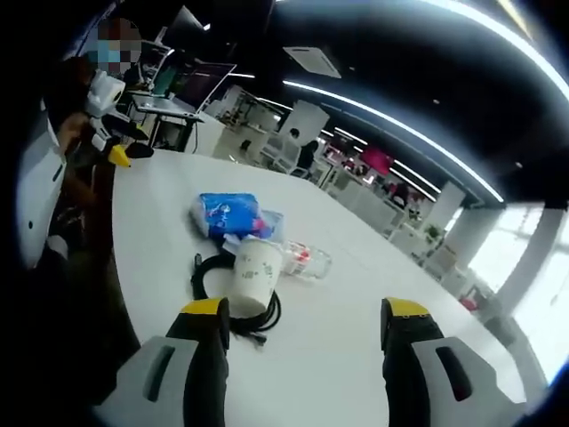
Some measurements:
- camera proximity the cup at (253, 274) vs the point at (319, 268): cup at (253, 274)
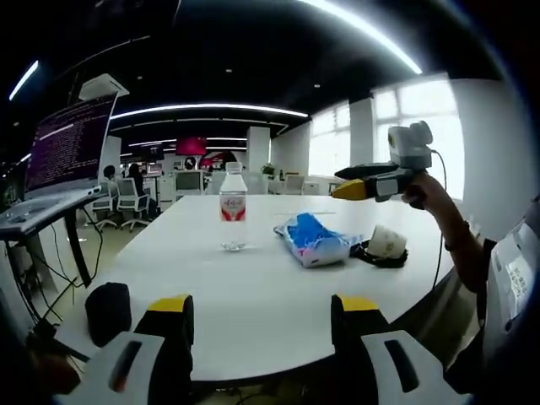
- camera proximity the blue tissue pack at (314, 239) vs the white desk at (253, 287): white desk
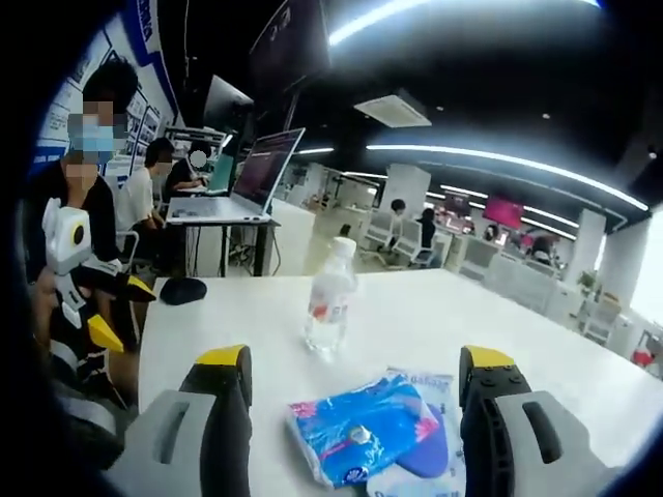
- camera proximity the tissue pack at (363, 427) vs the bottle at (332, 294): tissue pack
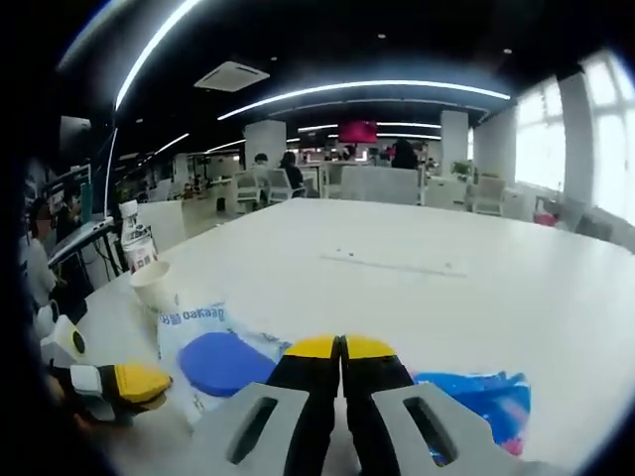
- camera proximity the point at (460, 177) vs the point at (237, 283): point at (237, 283)
